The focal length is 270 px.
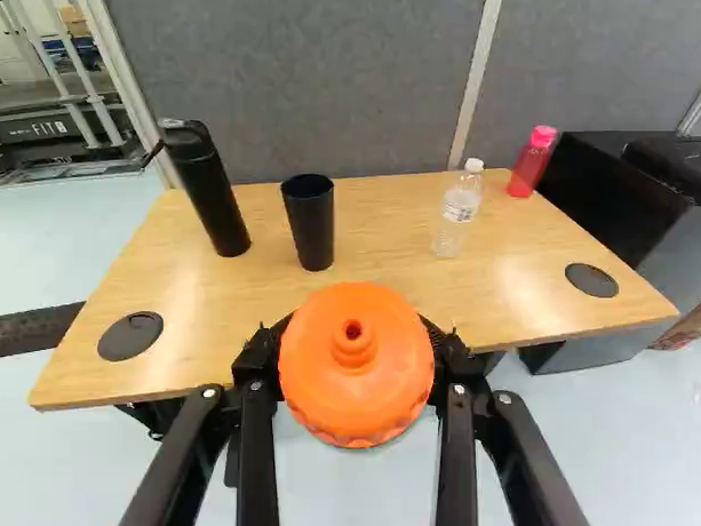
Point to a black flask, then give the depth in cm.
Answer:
(209, 192), 48.2 cm

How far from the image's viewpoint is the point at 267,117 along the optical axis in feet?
2.412

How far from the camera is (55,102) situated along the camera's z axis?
2.067 m

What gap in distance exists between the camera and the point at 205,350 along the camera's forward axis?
1.383 ft

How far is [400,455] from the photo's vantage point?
89.8 centimetres

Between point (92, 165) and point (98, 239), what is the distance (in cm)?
126.6

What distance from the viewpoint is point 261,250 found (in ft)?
1.961

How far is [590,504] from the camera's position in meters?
0.766

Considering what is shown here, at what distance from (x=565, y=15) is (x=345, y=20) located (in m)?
0.559

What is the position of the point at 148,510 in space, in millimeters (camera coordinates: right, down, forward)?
(-59, 72, 76)

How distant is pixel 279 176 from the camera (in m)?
0.843

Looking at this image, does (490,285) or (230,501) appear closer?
(490,285)

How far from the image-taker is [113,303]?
1.611ft

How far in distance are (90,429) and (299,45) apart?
4.773 feet

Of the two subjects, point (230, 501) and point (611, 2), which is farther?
point (230, 501)

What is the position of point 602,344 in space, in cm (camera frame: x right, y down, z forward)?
(90.5, 29.4, 93.5)

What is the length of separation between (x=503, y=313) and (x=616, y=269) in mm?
303

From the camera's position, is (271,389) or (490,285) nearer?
(271,389)
